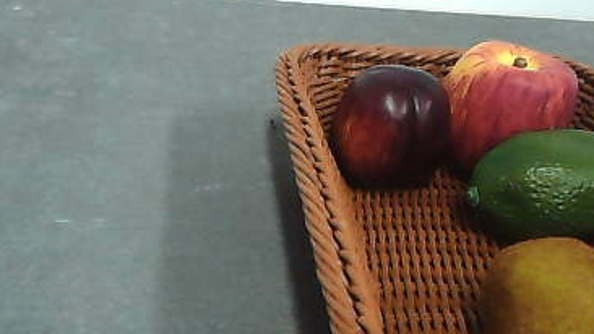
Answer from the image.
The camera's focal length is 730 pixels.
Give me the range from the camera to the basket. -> Around 34.8cm.
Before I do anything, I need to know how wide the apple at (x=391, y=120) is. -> Around 6.1cm.
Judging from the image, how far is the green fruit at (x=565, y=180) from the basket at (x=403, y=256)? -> Around 8.0cm.
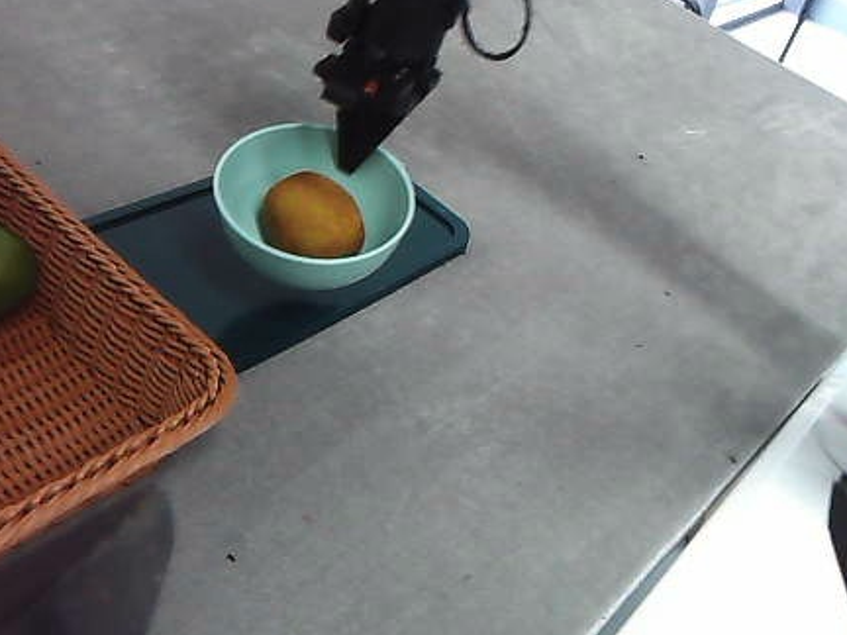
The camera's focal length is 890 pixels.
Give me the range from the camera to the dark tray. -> Around 61.2cm.
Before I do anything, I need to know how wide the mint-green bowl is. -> Around 12.4cm.
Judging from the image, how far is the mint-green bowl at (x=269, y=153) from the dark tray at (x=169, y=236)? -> Around 9.2cm.
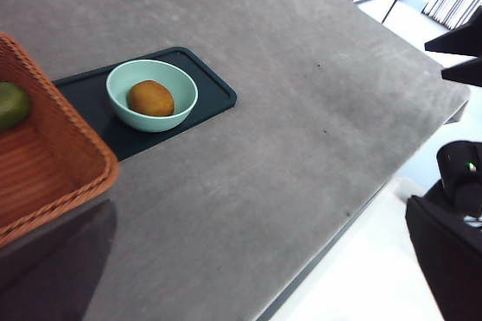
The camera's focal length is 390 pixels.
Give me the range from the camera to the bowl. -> Around 57.1cm.
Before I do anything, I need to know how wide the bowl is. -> Around 12.0cm.
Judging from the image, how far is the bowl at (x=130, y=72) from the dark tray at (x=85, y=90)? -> Around 7.2cm.
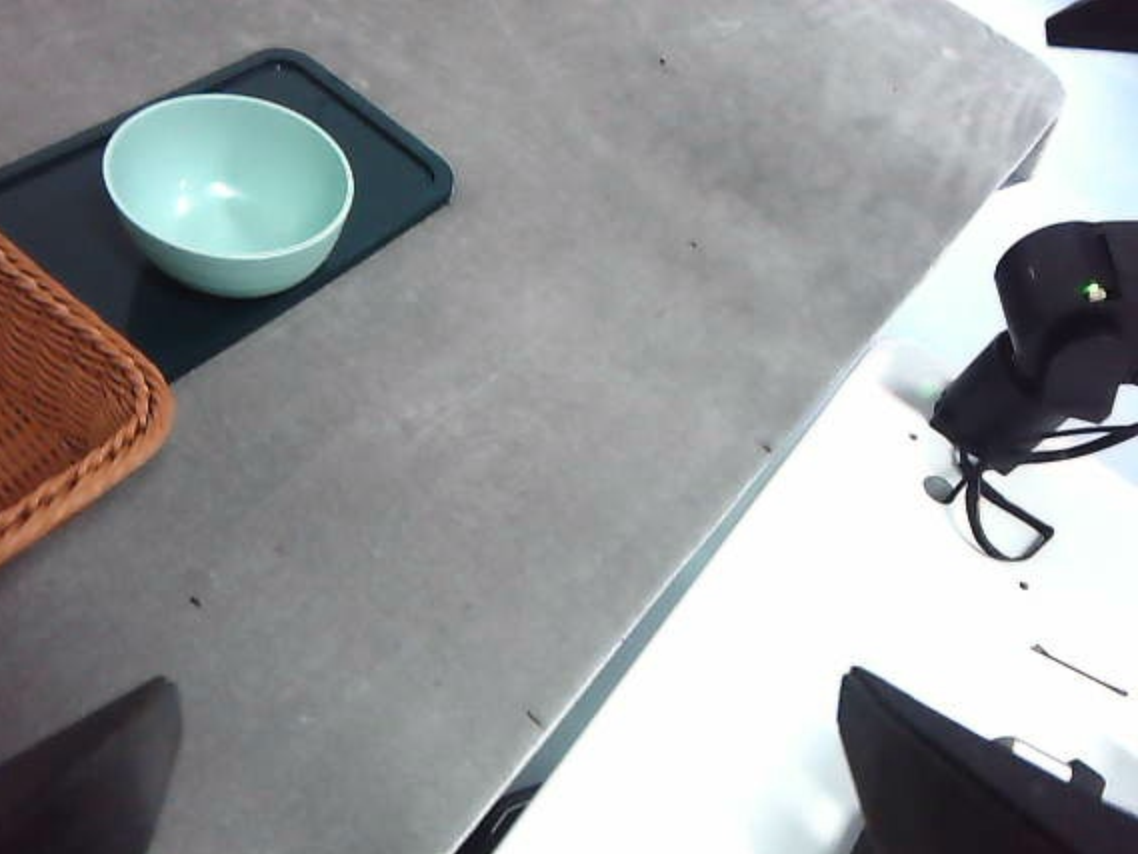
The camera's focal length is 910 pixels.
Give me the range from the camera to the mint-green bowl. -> Around 52.3cm.
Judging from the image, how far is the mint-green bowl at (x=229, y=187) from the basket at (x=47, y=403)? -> Around 18.0cm.
